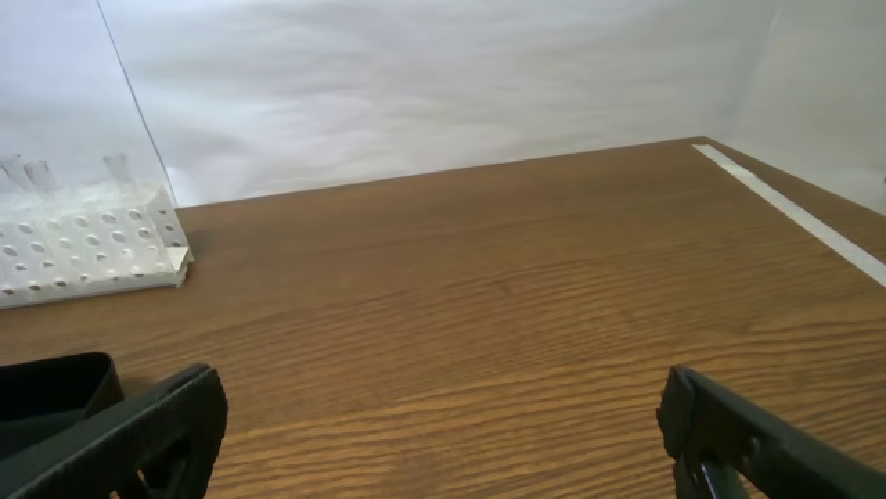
Question: How far away along the pointing direction is the white translucent rack at (93,241) from the gripper fingertips? [cm]
Answer: 25.8 cm.

Question: How far is the white translucent rack at (93,241) laterally from where the fingertips are? [cm]
Answer: Left: 33.7 cm.

